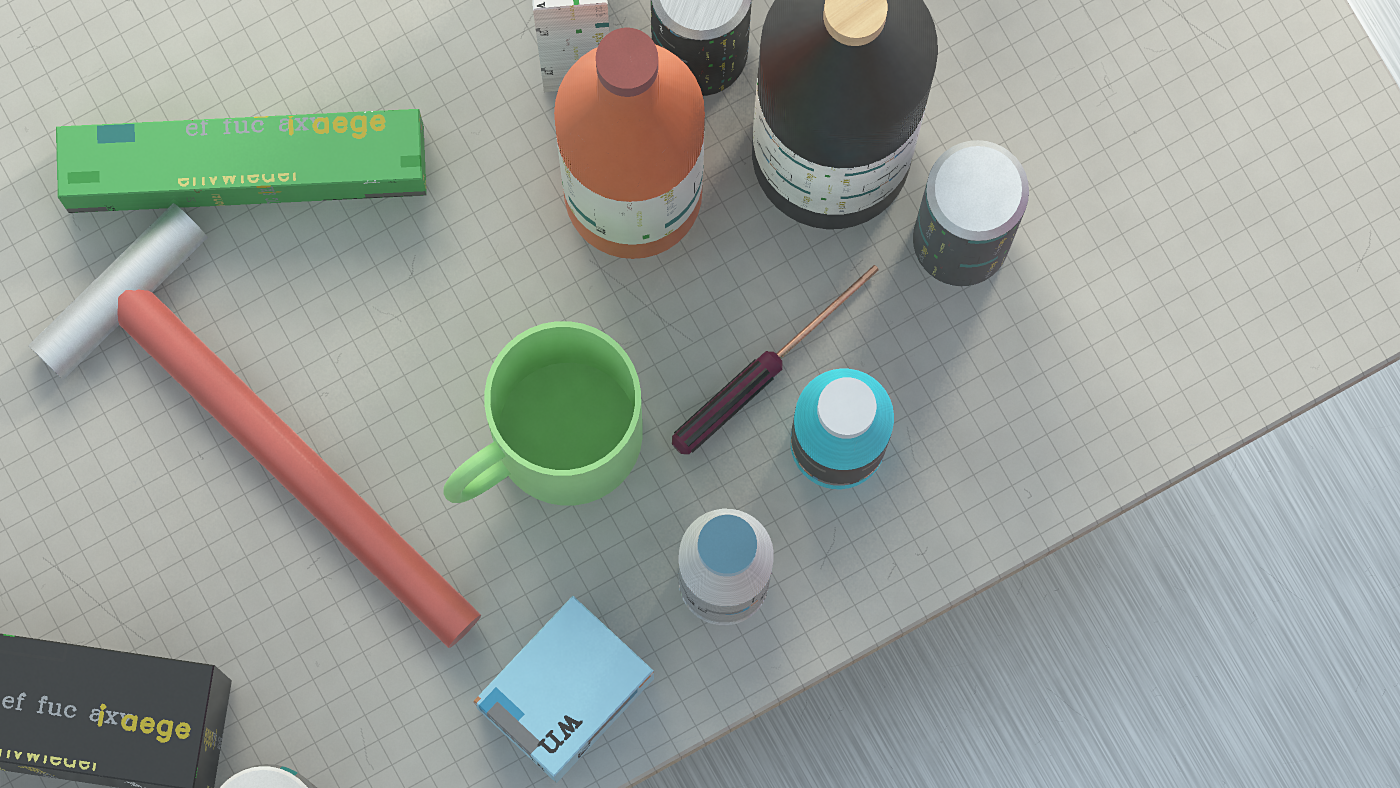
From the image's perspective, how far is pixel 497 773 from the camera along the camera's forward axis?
223.2 cm

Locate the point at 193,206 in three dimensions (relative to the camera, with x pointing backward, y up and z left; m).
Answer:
(-2.279, 0.103, 0.277)

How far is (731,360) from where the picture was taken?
2.269m

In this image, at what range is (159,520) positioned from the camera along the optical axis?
225.3 cm

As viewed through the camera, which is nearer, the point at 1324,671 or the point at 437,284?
the point at 437,284

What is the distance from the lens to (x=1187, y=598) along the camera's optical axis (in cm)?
296.4

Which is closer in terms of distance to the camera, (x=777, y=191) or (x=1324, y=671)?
(x=777, y=191)

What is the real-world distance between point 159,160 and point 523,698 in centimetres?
35.2

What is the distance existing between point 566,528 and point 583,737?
12.7cm

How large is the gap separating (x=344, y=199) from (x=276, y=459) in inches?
6.01

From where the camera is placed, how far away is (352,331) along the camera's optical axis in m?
2.271

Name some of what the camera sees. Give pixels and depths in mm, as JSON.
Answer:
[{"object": "box", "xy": [564, 689], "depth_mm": 2191}]

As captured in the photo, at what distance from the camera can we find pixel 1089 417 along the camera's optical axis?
2265mm

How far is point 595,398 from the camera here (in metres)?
2.261

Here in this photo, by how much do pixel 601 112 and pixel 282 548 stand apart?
347 mm

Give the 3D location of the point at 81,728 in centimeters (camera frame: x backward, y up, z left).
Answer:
(-214.8, -17.2, 31.9)

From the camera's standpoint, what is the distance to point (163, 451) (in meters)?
2.259
